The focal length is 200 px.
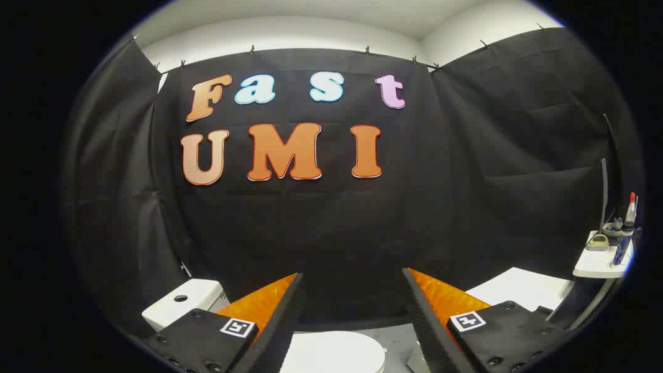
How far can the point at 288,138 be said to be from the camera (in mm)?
1080

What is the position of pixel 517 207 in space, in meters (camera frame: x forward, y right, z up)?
(0.768, 1.024, -0.126)

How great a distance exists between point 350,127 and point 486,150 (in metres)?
0.877

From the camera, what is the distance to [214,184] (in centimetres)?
100.7

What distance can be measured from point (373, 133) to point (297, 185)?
22.64 inches

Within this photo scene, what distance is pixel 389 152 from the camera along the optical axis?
1180mm

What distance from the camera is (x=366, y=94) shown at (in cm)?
121.8

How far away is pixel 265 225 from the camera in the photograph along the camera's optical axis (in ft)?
3.385

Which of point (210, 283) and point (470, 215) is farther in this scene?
point (470, 215)

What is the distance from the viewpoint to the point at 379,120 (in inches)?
47.45

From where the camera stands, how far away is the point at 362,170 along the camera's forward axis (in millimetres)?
1133

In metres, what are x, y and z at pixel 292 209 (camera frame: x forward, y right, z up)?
(1.048, -0.206, -0.138)

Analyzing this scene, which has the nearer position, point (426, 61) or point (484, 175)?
point (484, 175)

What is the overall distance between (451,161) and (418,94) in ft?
2.115

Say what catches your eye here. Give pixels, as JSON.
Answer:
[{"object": "grey floor", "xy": [396, 372]}, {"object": "small white shelf", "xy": [600, 263]}]

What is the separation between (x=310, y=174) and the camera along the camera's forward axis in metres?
1.073

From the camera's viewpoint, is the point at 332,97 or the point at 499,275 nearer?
the point at 499,275

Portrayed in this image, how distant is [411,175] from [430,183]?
0.498 feet
